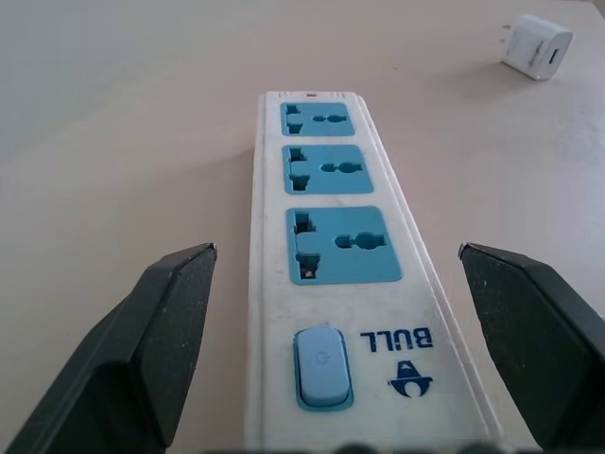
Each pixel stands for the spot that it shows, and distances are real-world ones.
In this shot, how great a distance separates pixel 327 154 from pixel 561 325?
0.343 feet

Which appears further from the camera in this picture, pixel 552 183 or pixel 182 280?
pixel 552 183

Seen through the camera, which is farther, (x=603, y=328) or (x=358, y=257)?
(x=358, y=257)

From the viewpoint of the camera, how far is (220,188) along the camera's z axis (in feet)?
0.608

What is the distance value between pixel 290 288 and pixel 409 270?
0.035 meters

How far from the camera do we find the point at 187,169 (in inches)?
7.66

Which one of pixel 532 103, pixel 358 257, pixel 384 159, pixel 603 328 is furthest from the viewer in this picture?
pixel 532 103

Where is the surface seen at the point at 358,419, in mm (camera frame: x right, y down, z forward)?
(12, 41, 79)

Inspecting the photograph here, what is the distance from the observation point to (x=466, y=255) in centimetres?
9.7

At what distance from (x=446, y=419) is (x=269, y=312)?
0.154 ft

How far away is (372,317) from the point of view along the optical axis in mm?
97

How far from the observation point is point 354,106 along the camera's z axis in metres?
0.184

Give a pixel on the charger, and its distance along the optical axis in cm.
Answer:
[536,45], 28.3 cm

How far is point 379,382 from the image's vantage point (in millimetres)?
85

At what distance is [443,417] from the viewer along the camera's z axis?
0.080 metres

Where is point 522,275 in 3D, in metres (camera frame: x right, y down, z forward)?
(0.045, 0.010, 0.075)

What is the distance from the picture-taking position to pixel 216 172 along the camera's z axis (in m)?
0.194

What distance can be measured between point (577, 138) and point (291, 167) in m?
0.202
